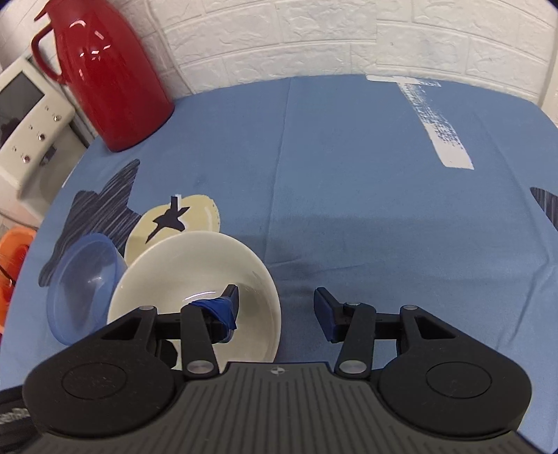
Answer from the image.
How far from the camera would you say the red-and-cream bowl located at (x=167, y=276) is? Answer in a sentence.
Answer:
I'd say 0.146 metres.
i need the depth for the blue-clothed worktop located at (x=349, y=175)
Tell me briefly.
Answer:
Looks like 0.226 metres.
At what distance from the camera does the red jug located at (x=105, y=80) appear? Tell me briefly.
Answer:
0.263 metres, roughly.
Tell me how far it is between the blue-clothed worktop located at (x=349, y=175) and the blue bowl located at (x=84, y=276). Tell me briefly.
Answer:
Around 0.278 metres, point to point.
